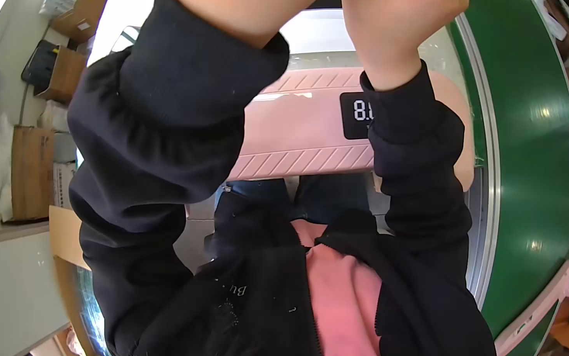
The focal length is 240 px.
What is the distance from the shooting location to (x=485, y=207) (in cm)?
33.2

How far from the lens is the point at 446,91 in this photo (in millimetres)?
269

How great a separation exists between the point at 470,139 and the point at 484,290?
1.077ft

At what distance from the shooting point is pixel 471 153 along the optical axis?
282 mm

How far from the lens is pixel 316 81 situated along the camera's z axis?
10.89 inches

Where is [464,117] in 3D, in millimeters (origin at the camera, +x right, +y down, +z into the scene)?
(271, -90, 275)

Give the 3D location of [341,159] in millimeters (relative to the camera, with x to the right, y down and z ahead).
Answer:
(69, -22, 284)

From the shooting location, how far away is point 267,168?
0.289 metres

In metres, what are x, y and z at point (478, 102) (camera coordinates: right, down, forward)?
(0.369, -0.142, 0.323)

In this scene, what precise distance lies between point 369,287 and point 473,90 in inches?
15.67

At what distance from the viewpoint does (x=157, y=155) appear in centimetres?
8.2

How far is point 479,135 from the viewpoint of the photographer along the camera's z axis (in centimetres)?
32.5

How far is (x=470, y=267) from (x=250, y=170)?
47.7cm

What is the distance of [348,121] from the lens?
28.0 cm

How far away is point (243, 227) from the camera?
1.407ft
